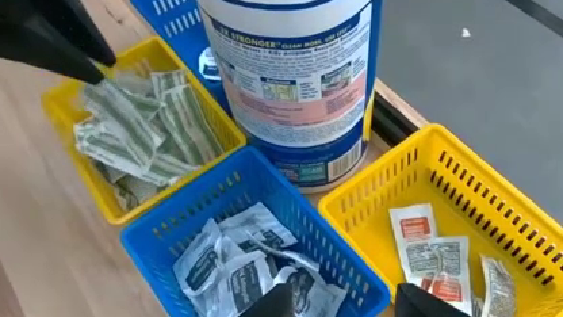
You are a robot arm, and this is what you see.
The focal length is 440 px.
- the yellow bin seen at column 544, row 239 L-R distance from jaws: 0.145 meters to the right.
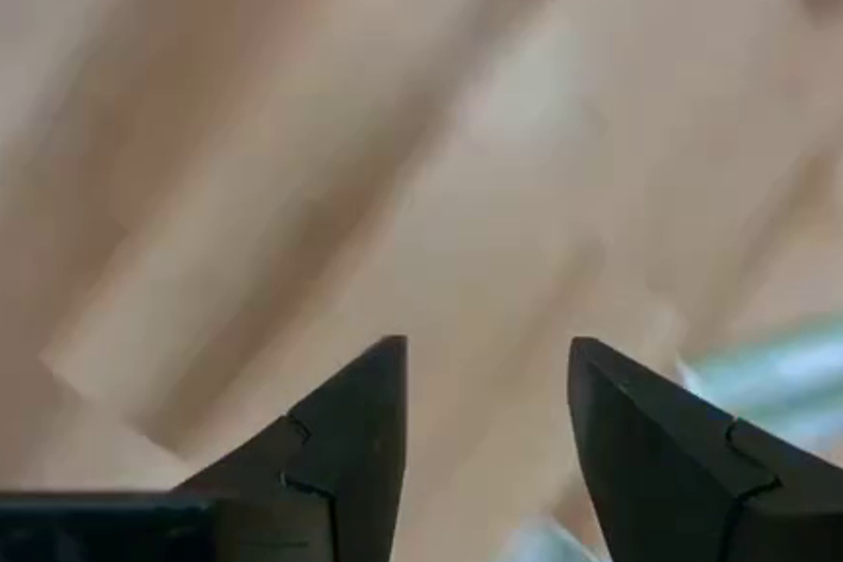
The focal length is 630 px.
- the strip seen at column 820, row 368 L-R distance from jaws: 0.107 meters to the right.
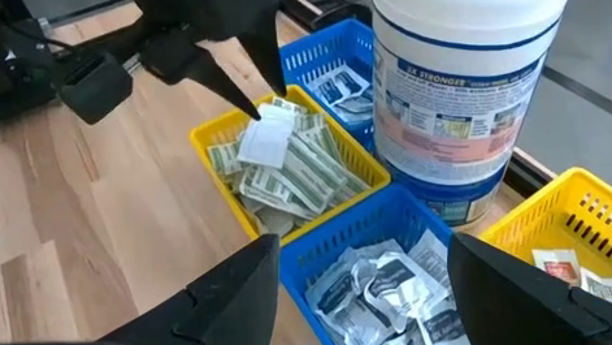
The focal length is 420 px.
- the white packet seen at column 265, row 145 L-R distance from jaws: 0.063 meters to the left.
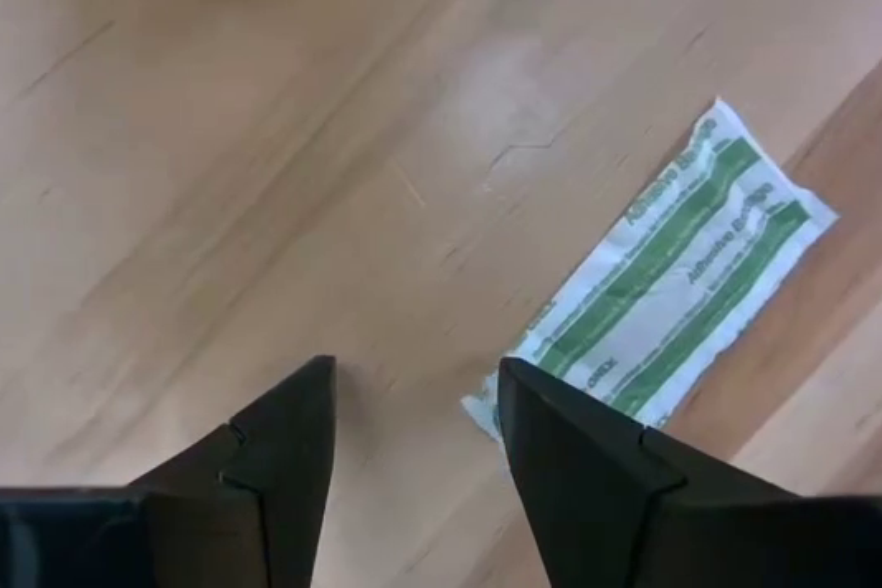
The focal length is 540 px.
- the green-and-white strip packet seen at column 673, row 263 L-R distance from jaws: 0.055 meters to the right.
